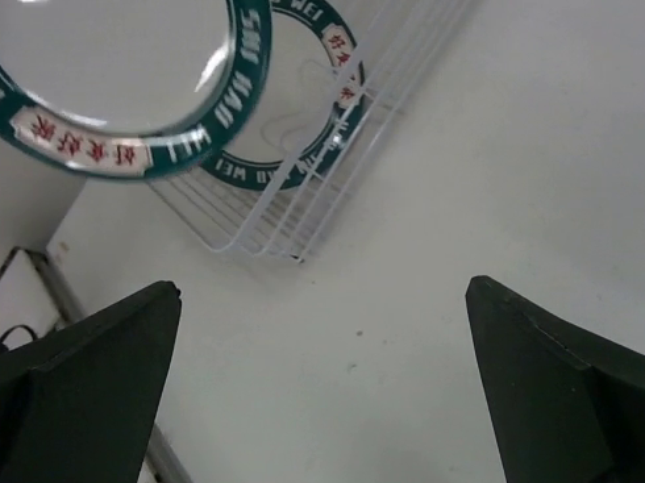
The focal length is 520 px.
The spot at (x=258, y=299) is at a depth of 50.8 cm.
In camera coordinates, the spot at (x=429, y=119) has a depth of 45.4 cm.
The depth of the spot at (x=371, y=481) is 38.8 cm.
The distance between the camera and the spot at (x=441, y=417) comes out to 37.2 cm.
The range from the camera to the spot at (x=611, y=261) is 33.7 cm.
Looking through the camera, the spot at (x=308, y=233) is about 49.7 cm away.
